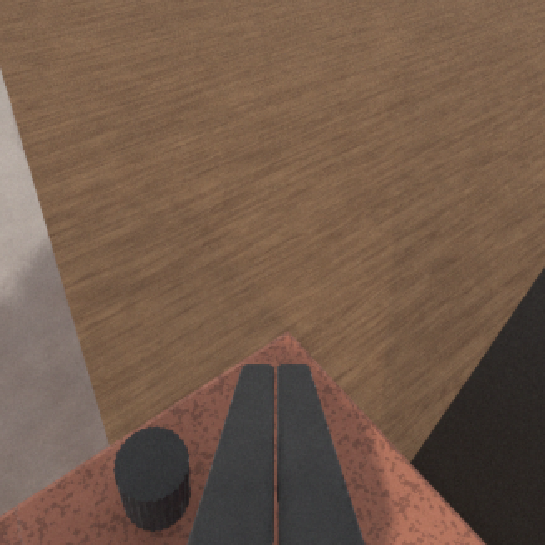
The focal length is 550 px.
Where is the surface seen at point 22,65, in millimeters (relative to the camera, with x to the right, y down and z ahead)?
(-930, -773, 1963)

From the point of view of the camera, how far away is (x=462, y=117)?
2.004 m

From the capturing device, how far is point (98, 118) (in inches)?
70.72

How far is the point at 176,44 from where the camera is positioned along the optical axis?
2168 mm

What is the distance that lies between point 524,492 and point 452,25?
237.7 centimetres

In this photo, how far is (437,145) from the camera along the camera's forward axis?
187.3 cm

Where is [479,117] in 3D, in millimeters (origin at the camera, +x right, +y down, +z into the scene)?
(772, -587, 2014)

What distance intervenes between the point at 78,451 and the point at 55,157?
1.068m

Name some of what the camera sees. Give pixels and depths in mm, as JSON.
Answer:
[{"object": "cap", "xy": [153, 477], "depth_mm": 130}]

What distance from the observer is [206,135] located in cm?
179.1

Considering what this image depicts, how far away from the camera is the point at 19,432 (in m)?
0.738

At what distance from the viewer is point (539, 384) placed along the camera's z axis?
59.7cm

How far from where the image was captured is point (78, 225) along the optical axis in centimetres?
148.1
